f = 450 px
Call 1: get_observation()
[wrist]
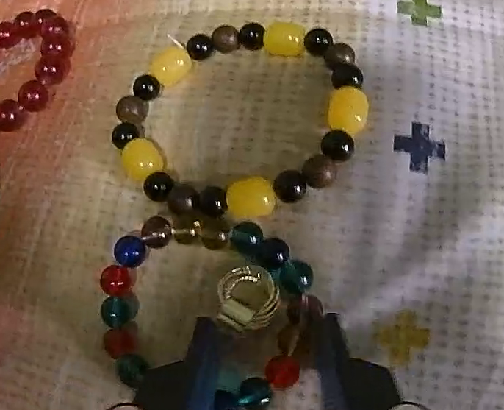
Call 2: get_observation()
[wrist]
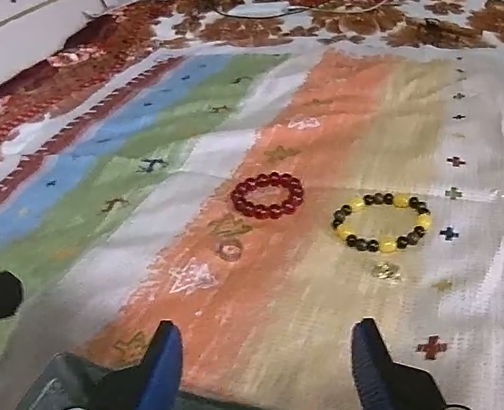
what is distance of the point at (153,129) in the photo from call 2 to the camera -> roughly 61 cm
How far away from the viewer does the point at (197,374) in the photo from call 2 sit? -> roughly 28 cm
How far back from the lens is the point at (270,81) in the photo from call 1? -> roughly 15 cm
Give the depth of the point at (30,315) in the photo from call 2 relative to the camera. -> roughly 33 cm
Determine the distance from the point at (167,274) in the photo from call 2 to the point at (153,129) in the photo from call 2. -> roughly 30 cm
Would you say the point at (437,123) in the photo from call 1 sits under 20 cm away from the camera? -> yes
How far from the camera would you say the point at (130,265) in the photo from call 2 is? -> roughly 38 cm
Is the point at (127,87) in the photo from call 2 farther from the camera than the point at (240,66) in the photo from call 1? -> yes
